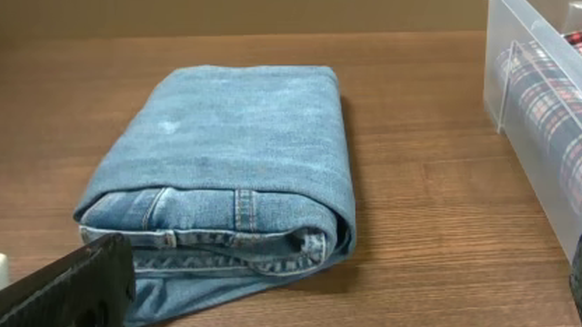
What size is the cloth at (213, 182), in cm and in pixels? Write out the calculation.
Actual span: about 17.7 cm
Endpoints: (79, 222), (344, 144)
Span in the image = sqrt((344 - 79)^2 + (222 - 144)^2) = 276 px
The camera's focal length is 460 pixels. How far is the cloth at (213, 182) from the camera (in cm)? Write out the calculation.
Distance from the camera = focal length * actual span / span in the image = 460 * 17.7 / 276 = 29.5 cm
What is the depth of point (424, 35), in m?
0.61
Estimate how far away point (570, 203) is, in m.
0.29
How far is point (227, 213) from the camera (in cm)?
26.2
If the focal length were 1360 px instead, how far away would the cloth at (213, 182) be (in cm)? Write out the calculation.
Distance from the camera = focal length * actual span / span in the image = 1360 * 17.7 / 276 = 87.2 cm
